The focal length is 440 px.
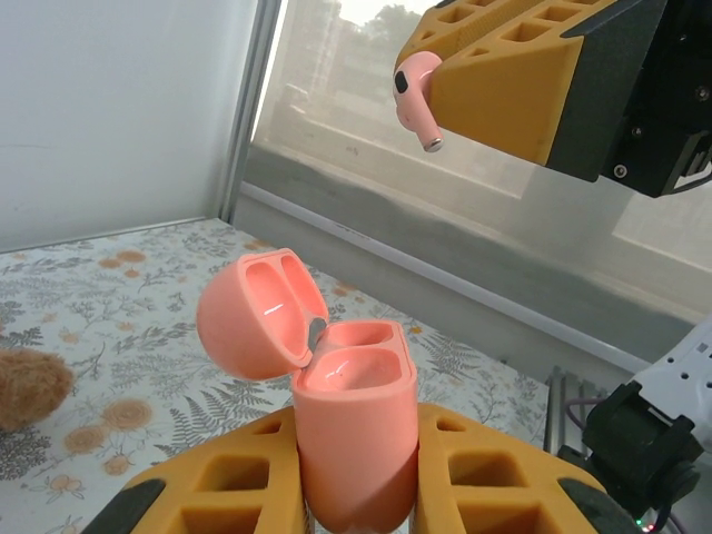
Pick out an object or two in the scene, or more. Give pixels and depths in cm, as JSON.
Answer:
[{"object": "salmon-pink earbud", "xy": [414, 94], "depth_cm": 11.9}, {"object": "pink charging case", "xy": [354, 413], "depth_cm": 6.4}]

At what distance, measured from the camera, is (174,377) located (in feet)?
1.512

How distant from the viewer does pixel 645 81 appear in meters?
0.145

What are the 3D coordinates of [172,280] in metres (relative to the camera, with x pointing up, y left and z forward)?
(-0.020, 0.260, 0.638)

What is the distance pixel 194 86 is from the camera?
790 millimetres

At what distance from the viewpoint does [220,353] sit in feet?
0.239

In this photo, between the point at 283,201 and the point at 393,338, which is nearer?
the point at 393,338

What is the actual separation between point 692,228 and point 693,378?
1.350 ft

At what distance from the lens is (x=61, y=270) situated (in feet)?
1.887

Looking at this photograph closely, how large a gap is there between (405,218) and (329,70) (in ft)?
1.066

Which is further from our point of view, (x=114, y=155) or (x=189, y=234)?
(x=189, y=234)

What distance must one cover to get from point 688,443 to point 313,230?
0.729m

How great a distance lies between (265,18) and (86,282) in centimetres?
58.1

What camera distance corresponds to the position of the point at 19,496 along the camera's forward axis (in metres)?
0.309

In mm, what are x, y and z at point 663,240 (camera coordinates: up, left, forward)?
(42, -501, 695)

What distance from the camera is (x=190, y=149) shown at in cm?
85.3

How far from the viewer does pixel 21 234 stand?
2.079 feet

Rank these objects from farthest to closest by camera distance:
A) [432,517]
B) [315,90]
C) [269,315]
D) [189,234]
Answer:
[315,90], [189,234], [269,315], [432,517]
